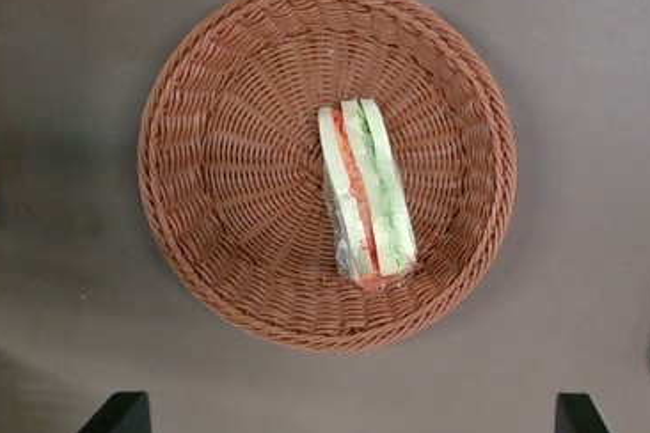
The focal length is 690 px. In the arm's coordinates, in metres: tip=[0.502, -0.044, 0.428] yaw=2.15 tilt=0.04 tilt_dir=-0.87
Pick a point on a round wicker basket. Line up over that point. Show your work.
Round wicker basket: at (229, 130)
Where the gripper would land: (410, 161)
Gap right in the image ≈ -0.150 m
Gap up in the image ≈ 0.026 m
Image right, in the arm's axes = (cos(yaw), sin(yaw)) = (cos(2.15), sin(2.15)) = (-0.547, 0.837)
Image up, in the arm's axes = (-sin(yaw), cos(yaw)) = (-0.837, -0.547)
Move = gap right × image right + gap up × image up = -0.150 × (-0.547, 0.837) + 0.026 × (-0.837, -0.547) = (0.060, -0.140) m
Target = tip + move = (0.502, -0.044) + (0.060, -0.140) = (0.562, -0.184) m
Distance to move = √(0.060² + (-0.140)²) = 0.152 m
Lined up to begin with (within 0.02 m)? 0.152 ≥ 0.02, so no
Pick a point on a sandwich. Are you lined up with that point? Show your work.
Sandwich: at (375, 240)
Where the gripper would land: (410, 161)
Gap right in the image ≈ -0.022 m
Gap up in the image ≈ -0.042 m
Image right, in the arm's axes = (cos(yaw), sin(yaw)) = (cos(2.15), sin(2.15)) = (-0.547, 0.837)
Image up, in the arm's axes = (-sin(yaw), cos(yaw)) = (-0.837, -0.547)
Move = gap right × image right + gap up × image up = -0.022 × (-0.547, 0.837) + (-0.042) × (-0.837, -0.547) = (0.047, 0.005) m
Target = tip + move = (0.502, -0.044) + (0.047, 0.005) = (0.549, -0.039) m
Distance to move = √(0.047² + 0.005²) = 0.047 m
Lined up (within 0.02 m)? 0.047 ≥ 0.02, so no
